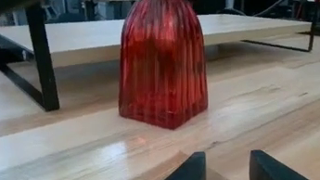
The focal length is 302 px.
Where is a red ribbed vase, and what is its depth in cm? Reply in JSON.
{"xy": [161, 44], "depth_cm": 19.4}
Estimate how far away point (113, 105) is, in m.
0.231
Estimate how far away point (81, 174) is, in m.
0.147
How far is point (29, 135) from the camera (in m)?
0.183
